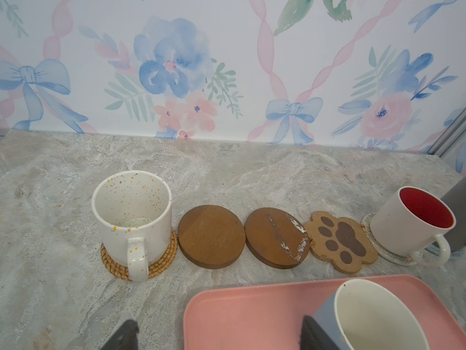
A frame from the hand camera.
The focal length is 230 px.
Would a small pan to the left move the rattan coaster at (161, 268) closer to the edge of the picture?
no

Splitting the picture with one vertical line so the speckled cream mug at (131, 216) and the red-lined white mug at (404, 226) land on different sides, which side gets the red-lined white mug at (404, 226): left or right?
right

